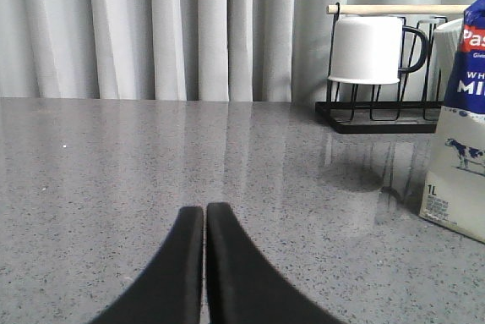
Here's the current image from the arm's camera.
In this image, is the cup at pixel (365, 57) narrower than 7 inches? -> Yes.
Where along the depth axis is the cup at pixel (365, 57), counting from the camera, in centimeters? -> About 55.8 centimeters.
